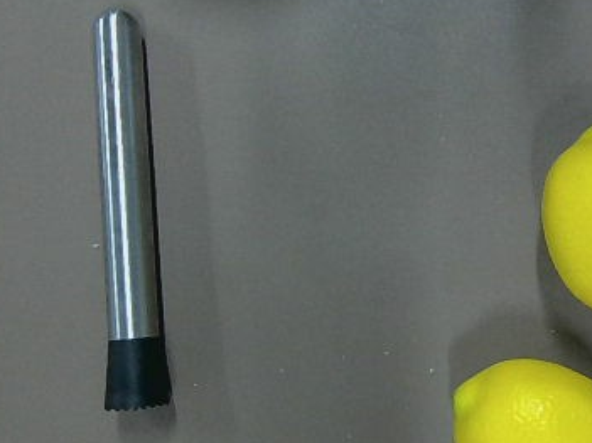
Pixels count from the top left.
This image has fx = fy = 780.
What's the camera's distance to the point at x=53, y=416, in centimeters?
42.8 cm.
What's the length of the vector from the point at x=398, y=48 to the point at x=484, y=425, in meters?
0.198 m.
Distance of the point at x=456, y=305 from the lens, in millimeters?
390 mm.
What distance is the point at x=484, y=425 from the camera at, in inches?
13.0 in.
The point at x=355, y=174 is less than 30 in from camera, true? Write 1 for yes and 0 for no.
1
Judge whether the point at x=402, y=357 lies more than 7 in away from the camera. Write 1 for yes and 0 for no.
1
